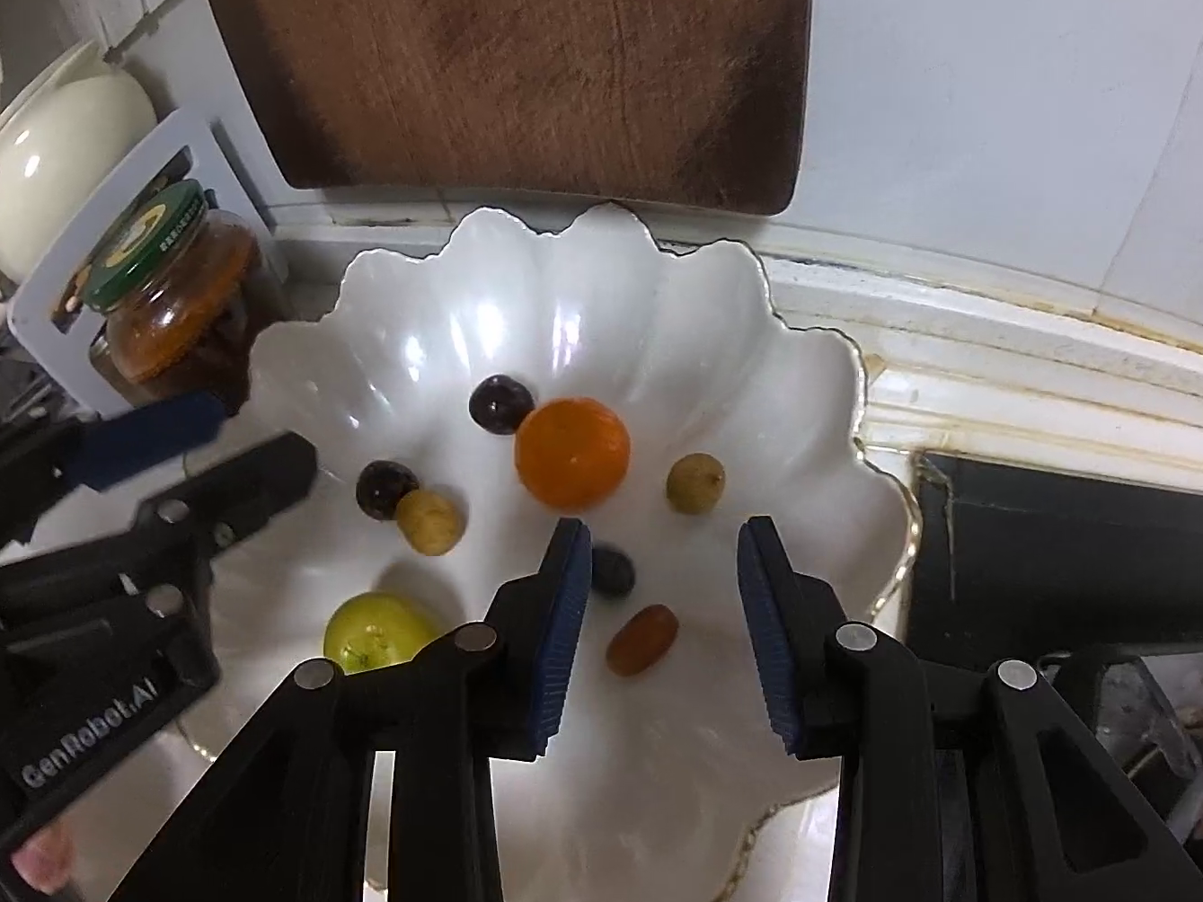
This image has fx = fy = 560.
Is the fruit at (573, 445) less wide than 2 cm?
no
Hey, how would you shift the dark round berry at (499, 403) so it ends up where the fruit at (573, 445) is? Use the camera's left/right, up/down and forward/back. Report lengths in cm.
3.7 cm to the right, 1.4 cm down, 2.7 cm back
